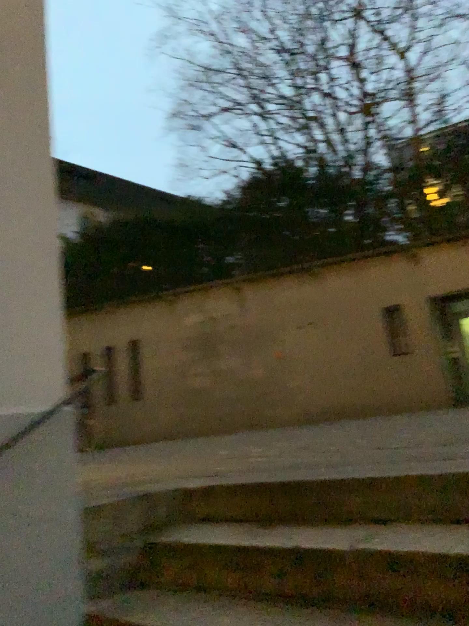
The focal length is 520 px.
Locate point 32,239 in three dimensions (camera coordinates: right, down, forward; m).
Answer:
(-0.77, -0.25, 2.00)

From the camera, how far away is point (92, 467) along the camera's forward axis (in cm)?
251

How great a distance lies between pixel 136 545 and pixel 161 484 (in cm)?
37

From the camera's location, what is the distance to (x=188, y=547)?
80.9 inches

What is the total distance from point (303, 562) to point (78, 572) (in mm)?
821

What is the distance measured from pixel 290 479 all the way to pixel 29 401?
1012mm

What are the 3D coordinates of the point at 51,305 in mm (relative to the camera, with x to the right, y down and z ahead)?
(-687, -2, 1972)

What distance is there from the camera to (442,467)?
5.83 ft

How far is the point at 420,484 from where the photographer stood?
177 centimetres

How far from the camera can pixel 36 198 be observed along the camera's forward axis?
2.06 m

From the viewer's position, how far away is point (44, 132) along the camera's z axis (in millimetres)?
2143

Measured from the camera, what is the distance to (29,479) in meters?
1.85

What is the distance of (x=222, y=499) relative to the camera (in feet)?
7.23

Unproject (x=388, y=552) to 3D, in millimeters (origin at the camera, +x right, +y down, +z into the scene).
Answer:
(456, 725, 1538)

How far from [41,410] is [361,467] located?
126 centimetres

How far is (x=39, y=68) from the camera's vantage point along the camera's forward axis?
221 cm

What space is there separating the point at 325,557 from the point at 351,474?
35 centimetres
